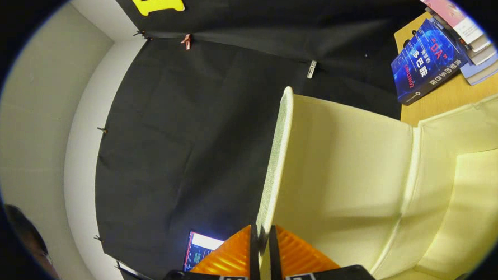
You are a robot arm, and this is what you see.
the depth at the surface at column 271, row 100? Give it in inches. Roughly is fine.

34in

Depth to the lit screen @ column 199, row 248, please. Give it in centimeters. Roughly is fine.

64cm

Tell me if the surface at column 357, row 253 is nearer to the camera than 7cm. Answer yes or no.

no

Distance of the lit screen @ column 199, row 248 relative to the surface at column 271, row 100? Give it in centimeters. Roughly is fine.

85cm

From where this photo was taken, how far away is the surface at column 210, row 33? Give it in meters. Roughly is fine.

0.90m

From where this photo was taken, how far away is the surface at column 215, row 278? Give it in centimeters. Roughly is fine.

6cm

